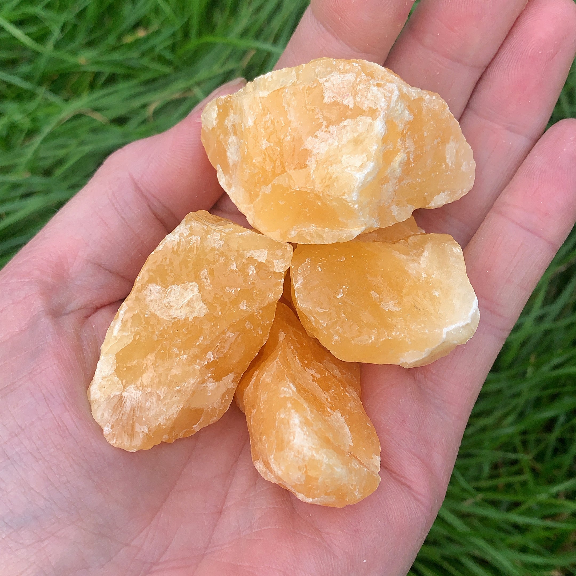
(1) Which of the surface at (x=126, y=89) and the raw crystal chunk at (x=335, y=150) is at the front, depth-wise?
Solution: The raw crystal chunk at (x=335, y=150)
(2) Q: distance between the raw crystal chunk at (x=335, y=150) and the surface at (x=126, y=89)?
Solution: Around 91 mm
(3) Let me know the depth of the surface at (x=182, y=155).
Solution: Around 191 mm
